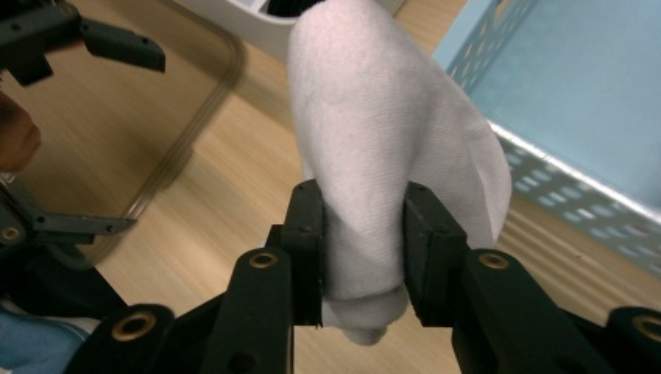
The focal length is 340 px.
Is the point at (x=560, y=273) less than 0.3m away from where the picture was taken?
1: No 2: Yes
2
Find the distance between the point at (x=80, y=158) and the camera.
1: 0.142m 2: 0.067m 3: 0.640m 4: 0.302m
4
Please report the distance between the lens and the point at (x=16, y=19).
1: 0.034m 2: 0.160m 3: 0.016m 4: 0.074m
2
